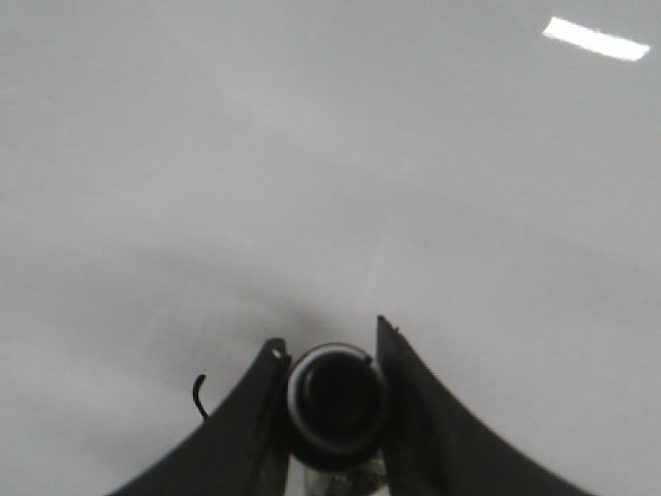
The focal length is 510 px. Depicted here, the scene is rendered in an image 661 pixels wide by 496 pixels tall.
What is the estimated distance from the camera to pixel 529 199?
0.165 metres

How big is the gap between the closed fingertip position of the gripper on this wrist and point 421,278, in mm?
68

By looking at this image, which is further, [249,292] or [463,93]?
[249,292]

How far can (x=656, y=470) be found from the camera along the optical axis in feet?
0.574

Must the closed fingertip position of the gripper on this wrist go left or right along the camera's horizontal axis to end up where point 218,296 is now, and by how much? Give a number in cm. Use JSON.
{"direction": "left", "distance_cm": 4.5}

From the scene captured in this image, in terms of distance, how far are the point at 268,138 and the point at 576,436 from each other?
15.0 cm

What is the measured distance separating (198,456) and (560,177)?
140 millimetres

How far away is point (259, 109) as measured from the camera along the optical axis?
0.178 meters

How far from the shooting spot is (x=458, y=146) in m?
0.168

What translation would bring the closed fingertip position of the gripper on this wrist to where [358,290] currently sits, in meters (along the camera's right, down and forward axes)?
(0.008, -0.012, 0.067)

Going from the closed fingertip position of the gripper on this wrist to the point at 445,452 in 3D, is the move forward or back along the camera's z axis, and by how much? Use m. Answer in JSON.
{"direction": "back", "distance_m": 0.048}

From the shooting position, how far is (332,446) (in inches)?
3.09

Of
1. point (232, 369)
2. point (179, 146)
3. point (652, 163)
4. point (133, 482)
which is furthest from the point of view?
point (232, 369)

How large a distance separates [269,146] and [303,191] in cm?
2.0

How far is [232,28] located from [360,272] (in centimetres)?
9.5

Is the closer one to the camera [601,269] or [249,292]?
[601,269]

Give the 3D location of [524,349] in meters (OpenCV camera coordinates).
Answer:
(0.067, 0.039, 0.175)

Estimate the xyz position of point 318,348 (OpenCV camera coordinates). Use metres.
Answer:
(-0.002, 0.023, 0.105)

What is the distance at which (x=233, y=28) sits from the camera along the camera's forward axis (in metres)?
0.176

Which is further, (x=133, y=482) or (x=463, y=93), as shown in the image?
(x=463, y=93)

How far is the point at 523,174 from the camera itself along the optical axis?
0.165m

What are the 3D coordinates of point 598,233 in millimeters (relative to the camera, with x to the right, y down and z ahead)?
(85, -1, 160)

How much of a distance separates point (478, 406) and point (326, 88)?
4.99 inches

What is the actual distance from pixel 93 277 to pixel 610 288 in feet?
0.617

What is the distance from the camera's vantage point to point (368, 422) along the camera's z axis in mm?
81

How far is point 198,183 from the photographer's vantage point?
0.606ft

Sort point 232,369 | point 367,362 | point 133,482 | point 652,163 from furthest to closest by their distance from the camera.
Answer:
point 232,369 > point 652,163 > point 367,362 > point 133,482
